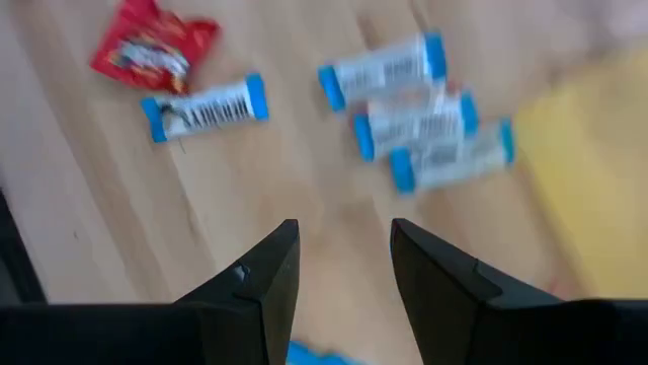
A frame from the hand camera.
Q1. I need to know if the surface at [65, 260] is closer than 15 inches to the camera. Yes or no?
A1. yes

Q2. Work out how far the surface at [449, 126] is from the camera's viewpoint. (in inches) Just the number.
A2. 9.7

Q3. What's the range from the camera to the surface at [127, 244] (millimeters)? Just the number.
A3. 264

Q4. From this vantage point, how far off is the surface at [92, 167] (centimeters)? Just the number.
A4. 26.4

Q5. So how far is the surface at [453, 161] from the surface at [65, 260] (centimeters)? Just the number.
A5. 31.7

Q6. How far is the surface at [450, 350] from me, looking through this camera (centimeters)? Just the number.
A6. 7.2

